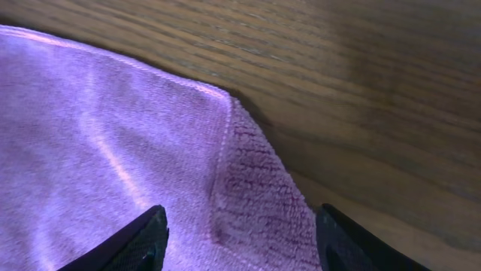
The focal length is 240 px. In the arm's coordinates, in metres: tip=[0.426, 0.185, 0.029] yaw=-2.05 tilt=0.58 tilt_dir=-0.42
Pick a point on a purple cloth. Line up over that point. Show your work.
Purple cloth: pixel (128, 138)
Where the gripper would land: (240, 209)
Offset right in the picture ~ -0.064 m
Offset up in the picture ~ 0.038 m
Picture right, in the arm's axes = (cos(yaw), sin(yaw)) = (cos(-2.05), sin(-2.05)) = (-0.461, -0.887)
Picture up, in the arm's axes = (-sin(yaw), cos(yaw)) = (0.887, -0.461)
Move = offset right * picture right + offset up * picture up = -0.064 * (-0.461, -0.887) + 0.038 * (0.887, -0.461) = (0.063, 0.039) m
New position = tip + move = (0.426, 0.185) + (0.063, 0.039) = (0.489, 0.224) m
Distance to move = sqrt(0.063**2 + 0.039**2) = 0.074 m
Lined up to begin with (within 0.02 m)? 0.074 >= 0.02, so no
